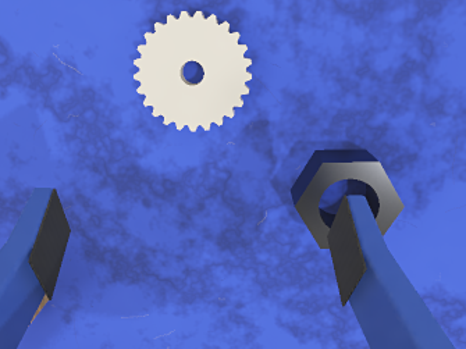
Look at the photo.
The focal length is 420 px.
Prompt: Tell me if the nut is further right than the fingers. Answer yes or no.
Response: Yes.

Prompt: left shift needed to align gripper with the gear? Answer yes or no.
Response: Yes.

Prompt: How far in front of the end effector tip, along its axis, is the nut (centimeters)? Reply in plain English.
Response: Only counting the approach direction, the nut is forward of the fingertip plane by 3.2 centimeters.

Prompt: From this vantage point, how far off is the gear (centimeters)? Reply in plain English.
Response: The gear has a depth from the camera of 17.8 centimeters.

